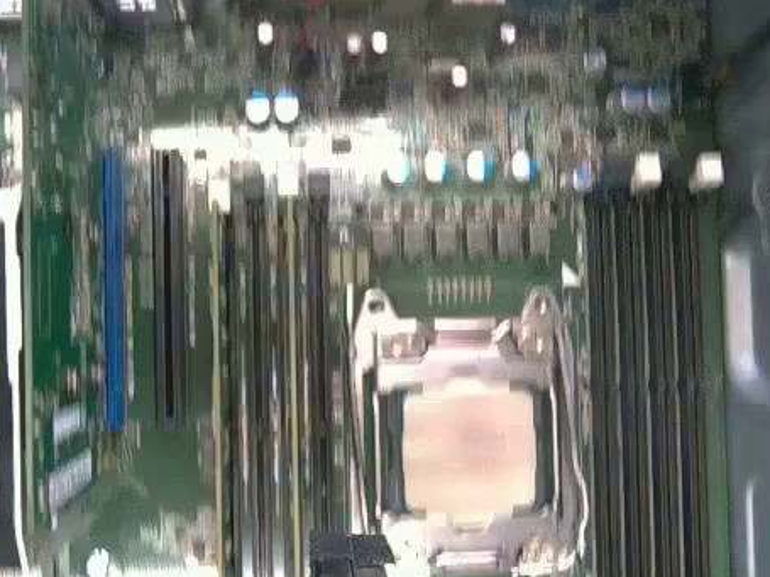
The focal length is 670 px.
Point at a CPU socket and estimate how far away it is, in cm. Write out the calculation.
Pixel: (469, 481)
Opposite edges: (469, 318), (469, 576)
Size in the image = 576 - 318 = 258 px
Physical size ≈ 8.4 cm
Distance = focal length · physical size / size in the image = 670 · 8.4 / 258 = 21.8 cm
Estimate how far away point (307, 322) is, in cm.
22.1
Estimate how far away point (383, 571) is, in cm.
13.9
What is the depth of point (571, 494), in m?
0.221
